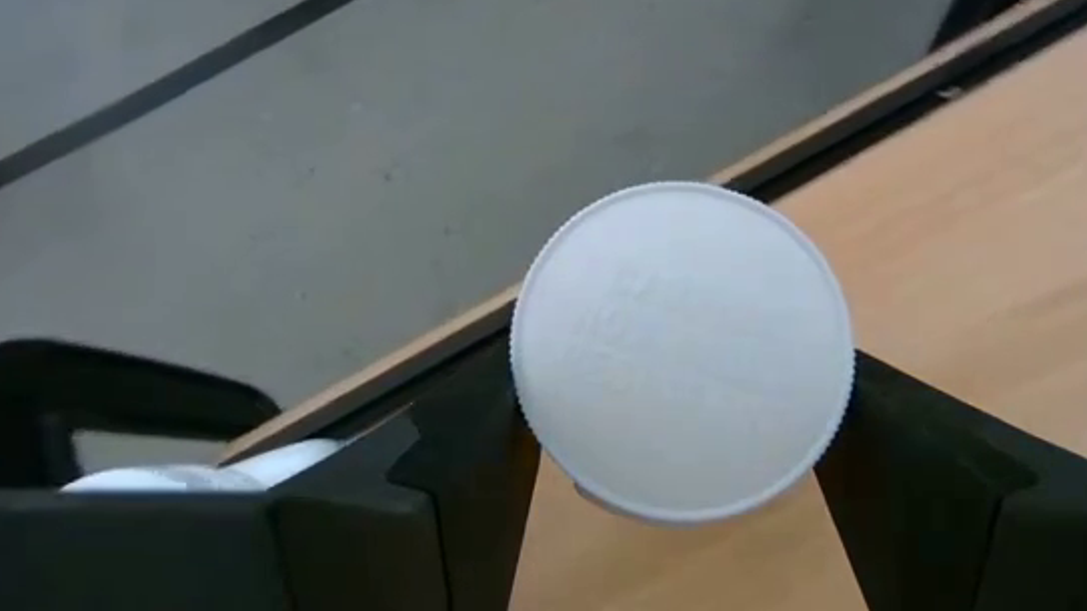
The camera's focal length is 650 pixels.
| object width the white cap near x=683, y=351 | 4.3 centimeters. |
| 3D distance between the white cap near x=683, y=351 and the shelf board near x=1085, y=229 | 13.1 centimeters. |
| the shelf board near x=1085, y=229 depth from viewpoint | 15.6 centimeters. |
